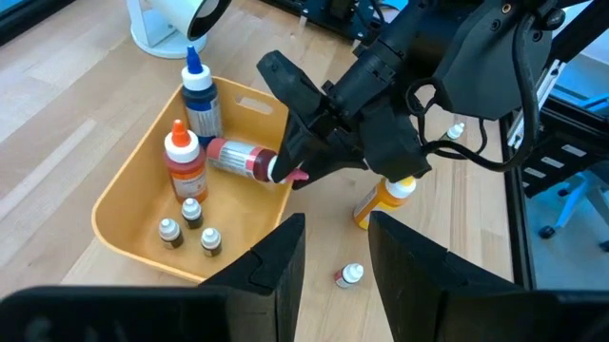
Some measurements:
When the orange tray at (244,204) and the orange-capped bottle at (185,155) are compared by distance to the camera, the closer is the orange-capped bottle.
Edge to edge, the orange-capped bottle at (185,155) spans 3.3 cm.
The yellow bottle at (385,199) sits 32.1 cm from the camera.
